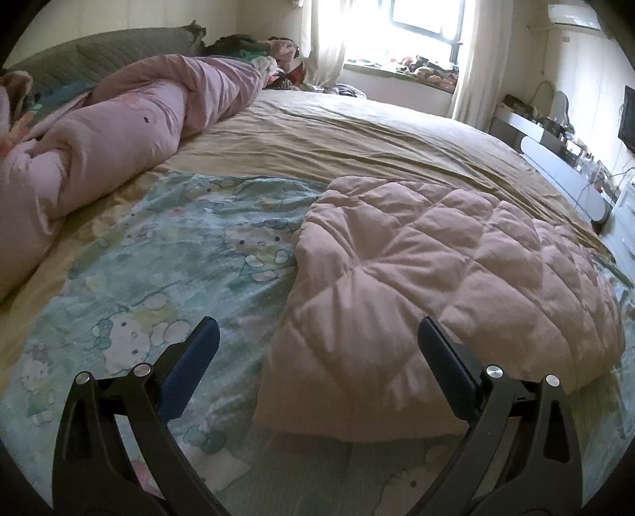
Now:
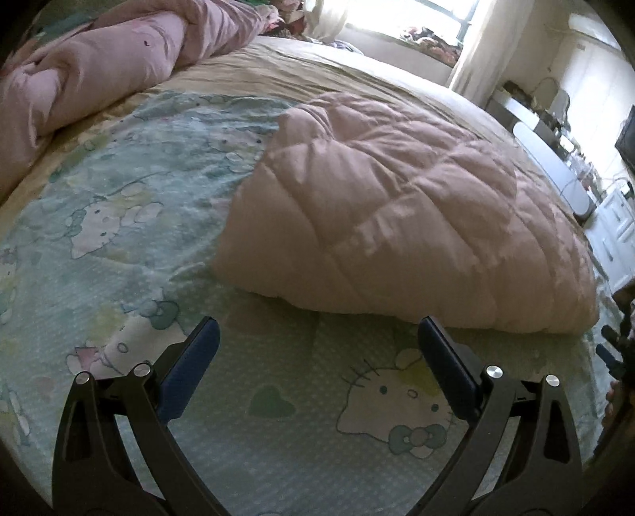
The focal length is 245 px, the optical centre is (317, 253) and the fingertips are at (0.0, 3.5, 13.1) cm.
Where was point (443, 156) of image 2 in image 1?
[469, 264]
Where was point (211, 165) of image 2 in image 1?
[232, 273]
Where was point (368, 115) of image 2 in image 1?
[388, 212]
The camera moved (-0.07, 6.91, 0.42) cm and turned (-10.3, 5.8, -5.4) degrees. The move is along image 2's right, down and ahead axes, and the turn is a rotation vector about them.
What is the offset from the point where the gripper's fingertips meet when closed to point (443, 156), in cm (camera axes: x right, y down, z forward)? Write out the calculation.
Same point in image 1: (469, 264)
Lens distortion: too large to triangulate
Depth by eye ≈ 17.8 cm
Right of the camera ≈ 10.8 cm
Down from the camera ≈ -8.3 cm
Offset = (right, down, depth) - fingertips = (10.8, -8.3, 17.8) - (0.0, 3.5, 13.1) = (10.8, -11.8, 4.7) cm
Between the fingers? no
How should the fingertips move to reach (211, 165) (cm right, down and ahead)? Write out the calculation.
Same point in image 1: (232, 273)
Lens distortion: too large to triangulate
Depth by eye ≈ 25.6 cm
Right of the camera ≈ -12.4 cm
Down from the camera ≈ -10.3 cm
Offset = (right, down, depth) - fingertips = (-12.4, -10.3, 25.6) - (0.0, 3.5, 13.1) = (-12.4, -13.8, 12.5) cm
Between the fingers? no
